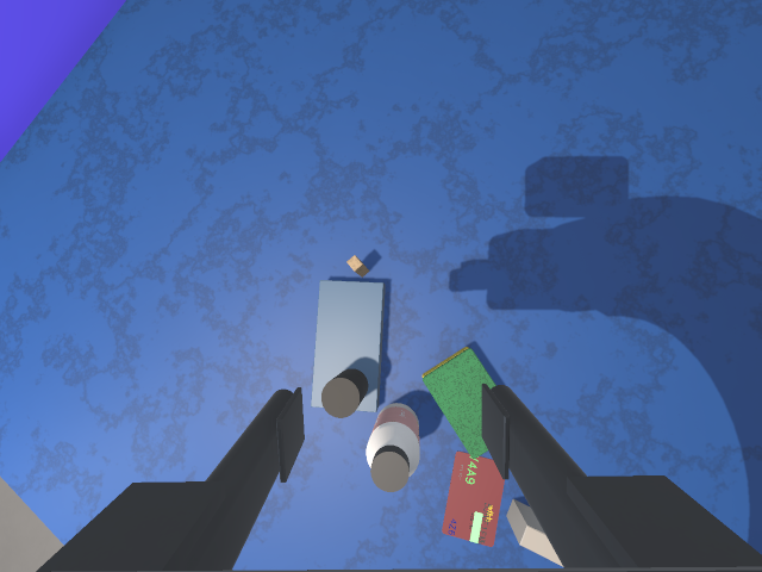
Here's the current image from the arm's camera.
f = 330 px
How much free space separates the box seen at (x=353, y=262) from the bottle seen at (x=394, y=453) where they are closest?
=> 146 millimetres.
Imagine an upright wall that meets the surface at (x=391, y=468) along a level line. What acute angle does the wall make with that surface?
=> 90 deg.
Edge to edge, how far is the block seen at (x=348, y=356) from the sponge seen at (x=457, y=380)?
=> 46 millimetres.
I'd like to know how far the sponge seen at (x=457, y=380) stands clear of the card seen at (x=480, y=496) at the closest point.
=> 5 millimetres.
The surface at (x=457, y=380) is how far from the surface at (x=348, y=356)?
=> 117 millimetres.
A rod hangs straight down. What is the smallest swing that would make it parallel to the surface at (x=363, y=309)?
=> 90 deg.
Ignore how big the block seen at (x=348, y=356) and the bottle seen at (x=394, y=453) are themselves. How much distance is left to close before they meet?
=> 5 millimetres.
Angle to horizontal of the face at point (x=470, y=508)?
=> 0 deg.
